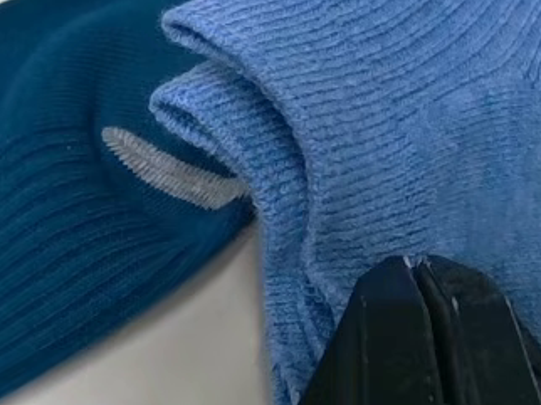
Depth reading at the spot at <420, 301>? Measure in millimetres.

74 mm

Does the spot at <321, 254> sit beyond the 40 mm mark from the camera?

yes

How far into the scene is the spot at <185, 311>, counting from the camera? Measure in millimetres.

117 mm

Tell which is farther away: the spot at <479, 187> or the spot at <5, 120>.

the spot at <5, 120>

Answer this for the image: the spot at <365, 9> closer to the camera than the spot at <346, 353>?

no

